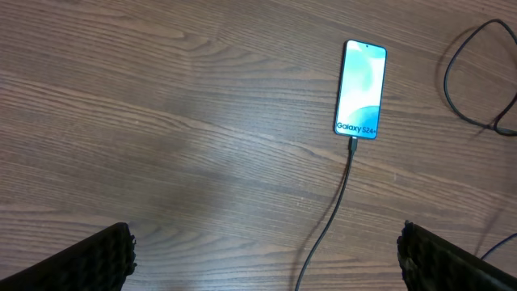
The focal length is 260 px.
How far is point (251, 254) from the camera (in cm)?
40.1
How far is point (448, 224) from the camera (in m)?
0.469
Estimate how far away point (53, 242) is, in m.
0.351
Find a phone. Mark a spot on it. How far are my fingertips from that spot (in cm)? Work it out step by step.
Where the fingertips would meet: pixel (256, 238), depth ≈ 9.5 cm
Phone: pixel (363, 68), depth ≈ 43.1 cm
Ahead = object depth − fingertip depth = 43.1 − 9.5 = 33.6 cm
Right of the fingertips ≈ 17.4 cm
Down from the fingertips ≈ -16.2 cm
Straight-line distance = √(ahead² + right² + down²) = √(33.6² + 17.4² + (-16.2)²) = 41.2 cm
